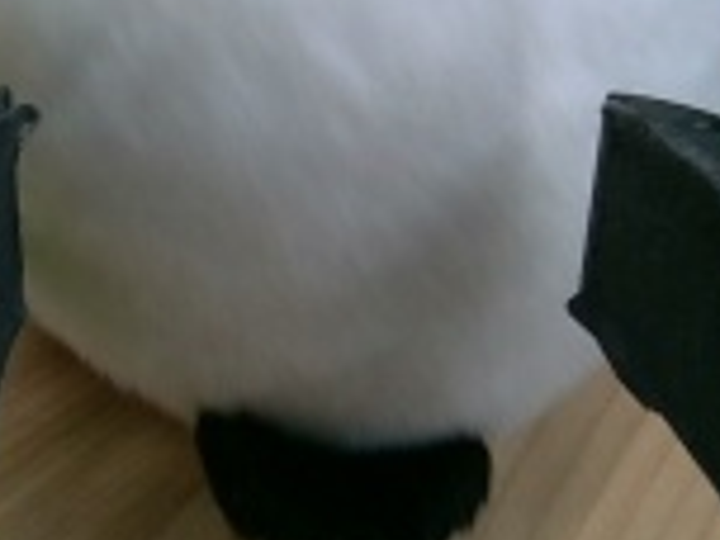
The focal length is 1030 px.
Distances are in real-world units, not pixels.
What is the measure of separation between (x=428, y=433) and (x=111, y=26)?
67 mm

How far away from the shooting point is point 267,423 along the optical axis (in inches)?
5.50

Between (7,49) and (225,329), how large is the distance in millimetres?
43

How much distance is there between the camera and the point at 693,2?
134 millimetres

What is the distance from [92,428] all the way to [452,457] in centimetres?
5.5

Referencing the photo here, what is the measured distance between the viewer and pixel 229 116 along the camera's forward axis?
114 mm

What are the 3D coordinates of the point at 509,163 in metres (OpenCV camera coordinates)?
(0.017, -0.013, 0.124)

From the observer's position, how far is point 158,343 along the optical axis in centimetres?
13.2

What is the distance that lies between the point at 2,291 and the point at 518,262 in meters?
0.064

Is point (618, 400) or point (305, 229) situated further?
point (618, 400)

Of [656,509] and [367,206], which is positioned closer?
[367,206]

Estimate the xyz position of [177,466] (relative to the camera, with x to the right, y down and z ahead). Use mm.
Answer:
(-29, 30, 160)

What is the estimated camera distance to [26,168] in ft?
0.400

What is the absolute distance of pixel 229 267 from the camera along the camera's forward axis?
0.404ft

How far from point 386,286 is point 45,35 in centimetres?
5.0

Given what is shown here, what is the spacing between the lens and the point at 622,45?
12.9 cm

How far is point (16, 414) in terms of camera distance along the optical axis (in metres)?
0.155

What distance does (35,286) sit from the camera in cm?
13.5

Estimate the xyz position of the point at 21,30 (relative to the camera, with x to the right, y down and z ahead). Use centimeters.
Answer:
(-3.9, -2.8, 11.3)

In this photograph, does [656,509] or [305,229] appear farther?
[656,509]
